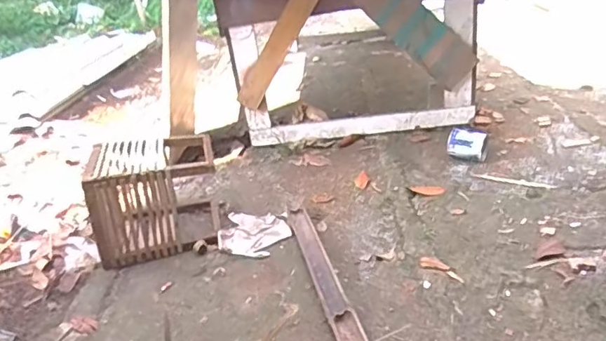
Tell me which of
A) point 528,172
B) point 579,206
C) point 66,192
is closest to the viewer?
point 579,206

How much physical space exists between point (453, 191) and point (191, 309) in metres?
0.909

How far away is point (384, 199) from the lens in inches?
67.01

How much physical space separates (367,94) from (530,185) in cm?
128.0

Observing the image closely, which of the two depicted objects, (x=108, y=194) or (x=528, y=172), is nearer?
(x=108, y=194)

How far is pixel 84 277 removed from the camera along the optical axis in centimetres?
151.3

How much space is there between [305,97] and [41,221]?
152.0 centimetres

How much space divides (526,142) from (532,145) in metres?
0.029

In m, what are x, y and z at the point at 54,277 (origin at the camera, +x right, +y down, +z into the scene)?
(-0.738, 0.317, 1.523)

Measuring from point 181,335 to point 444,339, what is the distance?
1.995 feet

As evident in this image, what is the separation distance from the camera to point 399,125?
2184 mm

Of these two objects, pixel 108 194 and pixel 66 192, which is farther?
pixel 66 192

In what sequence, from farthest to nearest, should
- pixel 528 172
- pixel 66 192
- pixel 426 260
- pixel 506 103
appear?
pixel 506 103, pixel 66 192, pixel 528 172, pixel 426 260

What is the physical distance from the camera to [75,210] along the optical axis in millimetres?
1854

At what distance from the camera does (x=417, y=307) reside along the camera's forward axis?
1217 mm

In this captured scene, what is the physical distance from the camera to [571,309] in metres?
1.157

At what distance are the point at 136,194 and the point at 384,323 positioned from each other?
81.7 cm

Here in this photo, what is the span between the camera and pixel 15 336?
131.0 cm

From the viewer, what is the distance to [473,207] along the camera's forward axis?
1.582 metres

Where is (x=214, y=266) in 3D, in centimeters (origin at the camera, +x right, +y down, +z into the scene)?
(-25.9, 27.9, 149.7)

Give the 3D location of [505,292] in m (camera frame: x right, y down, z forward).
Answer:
(0.484, 0.293, 1.229)

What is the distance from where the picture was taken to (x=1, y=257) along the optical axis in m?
1.614

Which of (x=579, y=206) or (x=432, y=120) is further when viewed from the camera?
(x=432, y=120)
